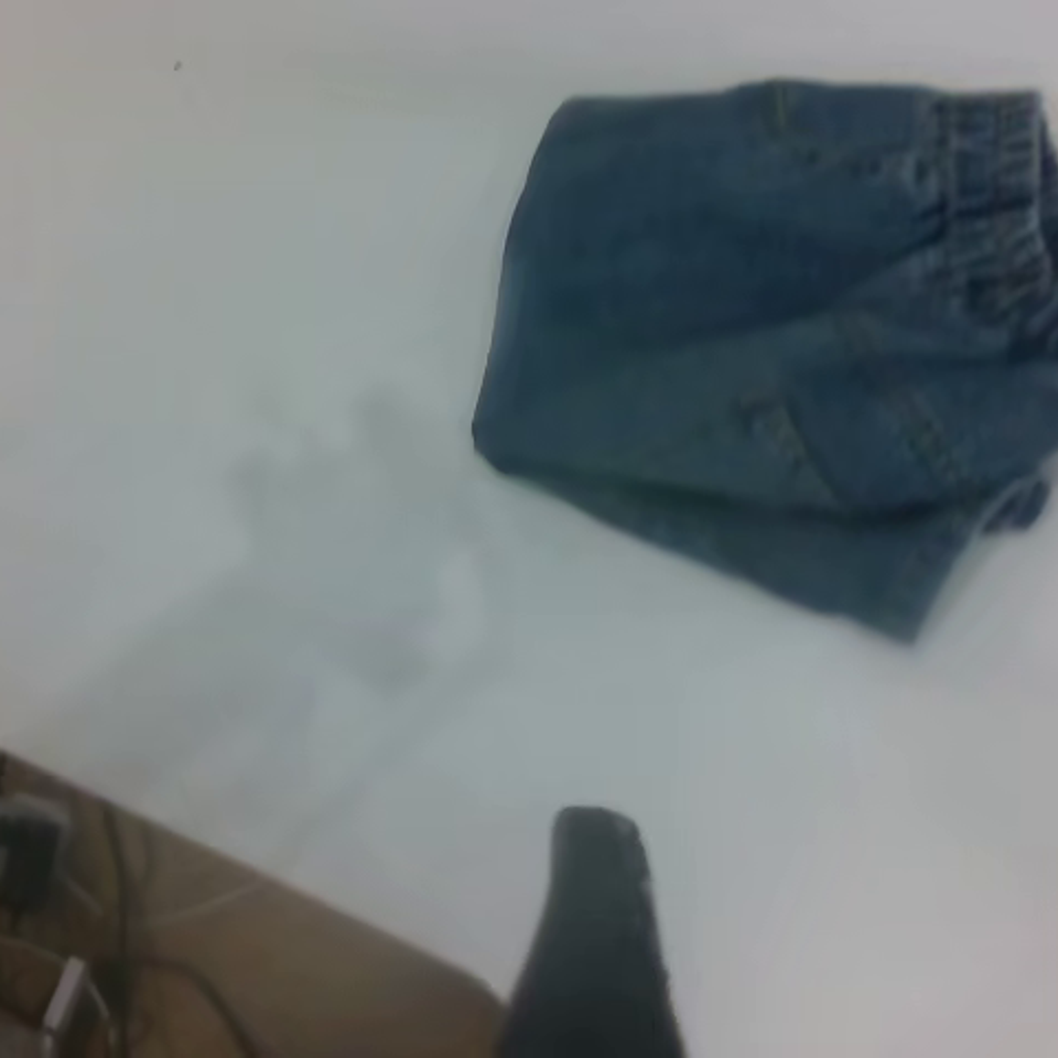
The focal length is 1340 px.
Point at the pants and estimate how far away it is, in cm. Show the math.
Position in the image: (785, 375)
Edges: (731, 573), (908, 89)
Apparent size = sqrt((908 - 731)**2 + (573 - 89)**2) = 515 px
Physical size ~ 25.4 cm
Depth = focal length * physical size / apparent size = 1340 * 25.4 / 515 = 66.1 cm
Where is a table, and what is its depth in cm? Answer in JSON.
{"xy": [192, 331], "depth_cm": 78.2}
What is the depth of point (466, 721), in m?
0.641
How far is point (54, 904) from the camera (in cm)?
66.3
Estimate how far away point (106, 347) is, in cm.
79.9
